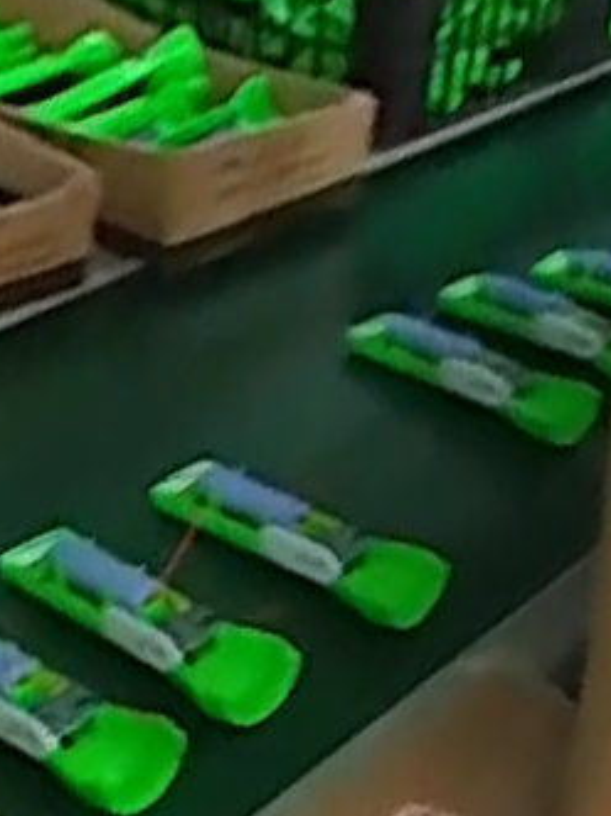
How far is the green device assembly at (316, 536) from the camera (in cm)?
84.8
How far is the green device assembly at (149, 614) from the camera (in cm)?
79.0
